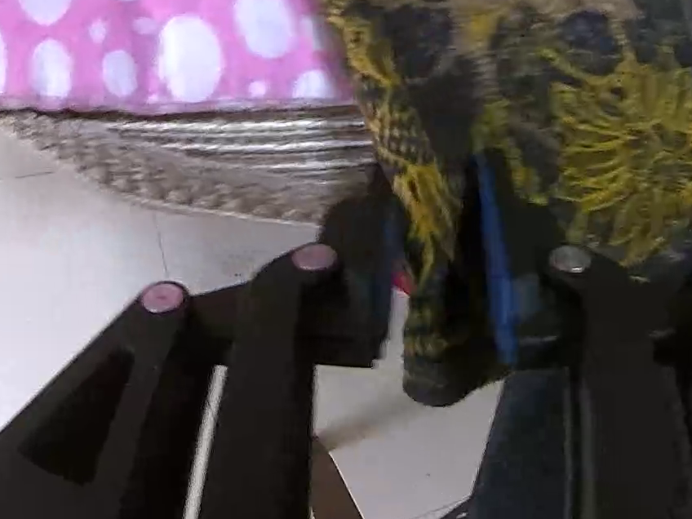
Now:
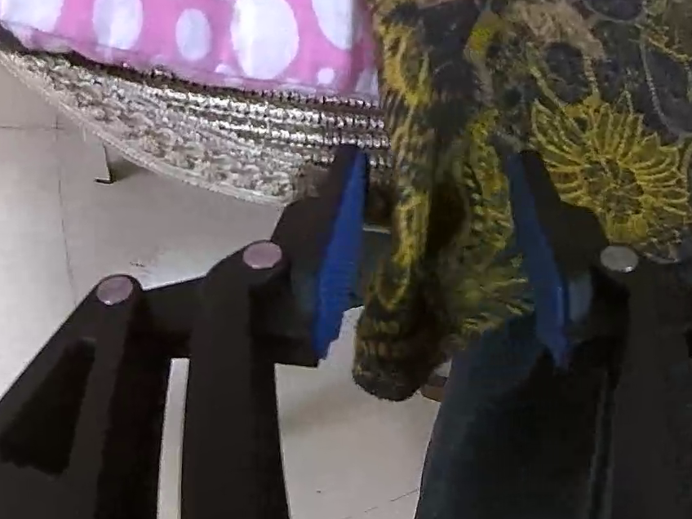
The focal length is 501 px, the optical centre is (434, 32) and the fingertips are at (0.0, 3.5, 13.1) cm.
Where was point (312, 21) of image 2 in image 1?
[238, 37]
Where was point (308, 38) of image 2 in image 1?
[235, 54]
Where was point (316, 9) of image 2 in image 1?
[242, 24]
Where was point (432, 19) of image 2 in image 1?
[401, 11]
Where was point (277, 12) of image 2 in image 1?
[201, 35]
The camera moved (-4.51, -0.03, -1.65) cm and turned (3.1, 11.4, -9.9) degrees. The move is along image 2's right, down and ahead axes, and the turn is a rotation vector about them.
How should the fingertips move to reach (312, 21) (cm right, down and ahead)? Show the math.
Match in image 1: (238, 37)
Lens distortion: small
Without the rotation = (238, 37) rotated by (-3.1, -11.4, 9.9) degrees = (112, 19)
Disparity in x = 112 - 312 = -200 px
Pixels from centre = 112 - 434 = -322 px
Depth = (focal length × move right - pixels from centre × move ahead) / disparity = (501 × (-4.51) - (-322) × (-1.65)) / (-200) = (-2259.51 - 531.3) / (-200) = -2790.81 / (-200) = 14.0 cm
Right of the camera = (x - centre x) × depth / focal length = (312 - 434) × 14.0 / 501 = -3.4 cm
Down from the camera = (y - centre y) × depth / focal length = (21 - 32) × 14.0 / 501 = -0.3 cm
From the fingertips = (right, down, depth) - fingertips = (-3.4, -0.3, 14.0) - (0.0, 3.5, 13.1) = (-3.4, -3.8, 0.9) cm
Between the fingers? no
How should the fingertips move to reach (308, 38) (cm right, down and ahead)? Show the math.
Match in image 1: (235, 54)
Lens distortion: small
Without the rotation = (235, 54) rotated by (-3.1, -11.4, 9.9) degrees = (104, 37)
Disparity in x = 104 - 308 = -204 px
Pixels from centre = 104 - 434 = -330 px
Depth = (focal length × move right - pixels from centre × move ahead) / disparity = (501 × (-4.51) - (-330) × (-1.65)) / (-204) = (-2259.51 - 544.5) / (-204) = -2804.01 / (-204) = 13.7 cm
Right of the camera = (x - centre x) × depth / focal length = (308 - 434) × 13.7 / 501 = -3.4 cm
Down from the camera = (y - centre y) × depth / focal length = (38 - 32) × 13.7 / 501 = 0.2 cm
From the fingertips = (right, down, depth) - fingertips = (-3.4, 0.2, 13.7) - (0.0, 3.5, 13.1) = (-3.4, -3.3, 0.6) cm
Between the fingers? no
